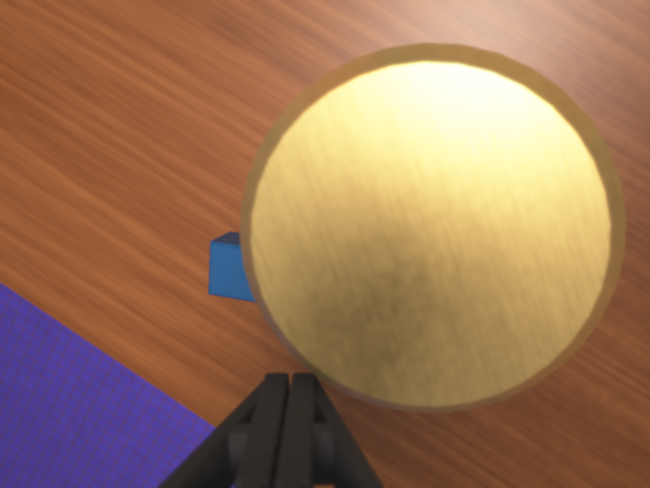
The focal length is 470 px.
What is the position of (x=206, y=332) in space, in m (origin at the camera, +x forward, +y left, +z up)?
(0.229, 0.058, -0.044)

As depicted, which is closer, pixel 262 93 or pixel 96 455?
pixel 262 93

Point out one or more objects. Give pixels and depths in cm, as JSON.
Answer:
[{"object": "cube", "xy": [228, 268], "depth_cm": 19.3}, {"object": "can", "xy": [433, 228], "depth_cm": 8.6}]

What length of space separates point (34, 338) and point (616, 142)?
147.2 centimetres

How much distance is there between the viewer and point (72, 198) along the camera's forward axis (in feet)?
0.746

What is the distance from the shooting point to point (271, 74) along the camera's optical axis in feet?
0.639

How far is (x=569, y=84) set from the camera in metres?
0.174

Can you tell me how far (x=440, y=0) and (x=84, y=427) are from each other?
4.889 feet

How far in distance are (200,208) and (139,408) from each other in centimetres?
123.6

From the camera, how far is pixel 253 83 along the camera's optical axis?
19.7 cm

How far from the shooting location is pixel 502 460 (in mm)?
213

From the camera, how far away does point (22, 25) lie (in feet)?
0.697

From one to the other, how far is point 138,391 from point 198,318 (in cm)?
117.8

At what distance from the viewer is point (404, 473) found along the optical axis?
8.83 inches

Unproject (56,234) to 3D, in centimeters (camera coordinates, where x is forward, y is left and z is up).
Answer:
(23.4, 13.5, 0.5)

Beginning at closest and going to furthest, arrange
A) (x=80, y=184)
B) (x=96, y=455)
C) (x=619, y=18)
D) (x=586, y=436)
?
(x=619, y=18) → (x=586, y=436) → (x=80, y=184) → (x=96, y=455)

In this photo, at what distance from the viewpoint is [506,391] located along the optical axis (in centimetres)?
9.1

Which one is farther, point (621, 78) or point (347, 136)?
point (621, 78)
